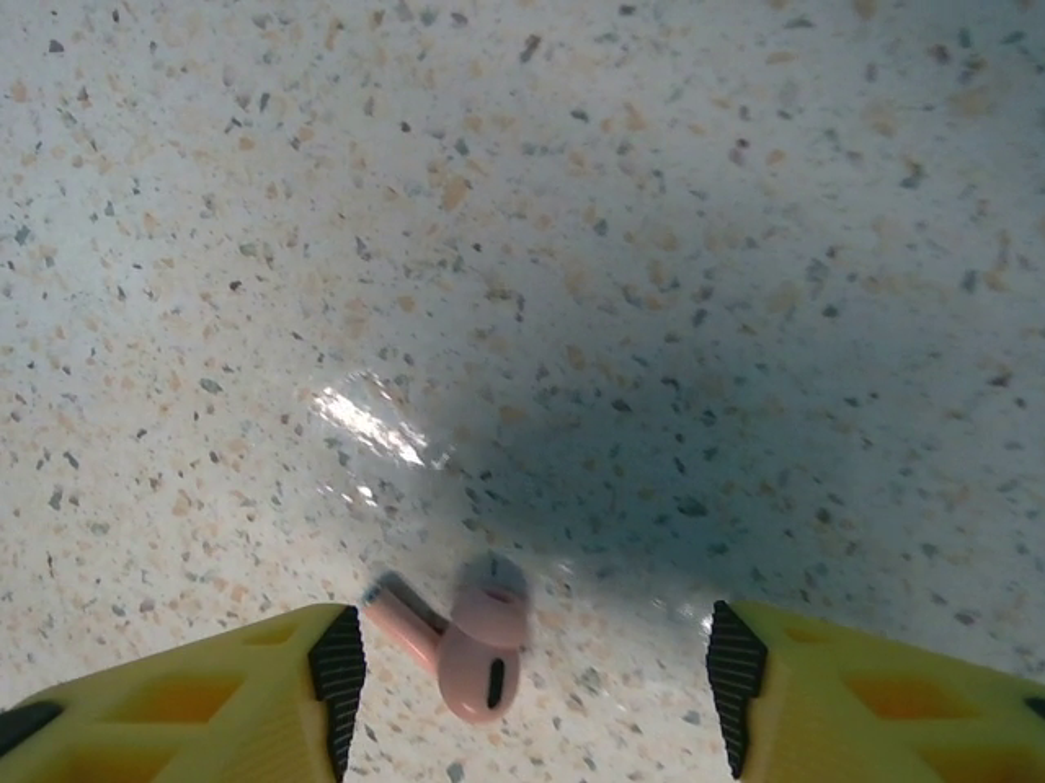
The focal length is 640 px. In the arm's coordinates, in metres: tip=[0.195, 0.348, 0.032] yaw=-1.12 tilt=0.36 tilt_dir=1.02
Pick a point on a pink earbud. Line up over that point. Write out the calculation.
Pink earbud: at (474, 659)
Spot straight below the gripper: (556, 576)
Error right in the picture ≈ -0.012 m
Error up in the picture ≈ -0.012 m
Picture right, in the arm's axes = (cos(yaw), sin(yaw)) = (cos(-1.12), sin(-1.12)) = (0.436, -0.900)
Picture up, in the arm's axes = (-sin(yaw), cos(yaw)) = (0.900, 0.436)
Move = error right × picture right + error up × picture up = -0.012 × (0.436, -0.900) + (-0.012) × (0.900, 0.436) = (-0.016, 0.006) m
New position = tip + move = (0.195, 0.348) + (-0.016, 0.006) = (0.179, 0.354) m
Length of the move = √((-0.016)² + 0.006²) = 0.017 m
Lined up before moving (within 0.02 m)? 0.017 < 0.02, so yes
